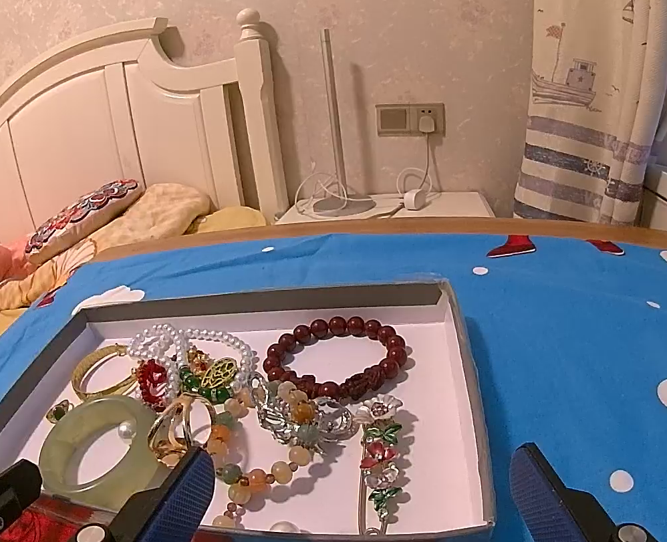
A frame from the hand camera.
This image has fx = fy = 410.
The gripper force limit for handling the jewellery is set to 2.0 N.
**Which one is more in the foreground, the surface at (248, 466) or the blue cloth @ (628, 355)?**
surface at (248, 466)

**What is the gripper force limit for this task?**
2.0 N

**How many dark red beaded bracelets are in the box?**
There is one dark red beaded bracelet in the box.

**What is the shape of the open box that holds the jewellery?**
Rectangular

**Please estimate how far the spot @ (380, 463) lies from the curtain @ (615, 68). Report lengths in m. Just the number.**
0.772

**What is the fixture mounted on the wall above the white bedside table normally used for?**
Supplying electrical power

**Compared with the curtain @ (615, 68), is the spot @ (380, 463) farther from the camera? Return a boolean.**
False

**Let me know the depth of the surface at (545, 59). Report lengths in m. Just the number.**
0.646

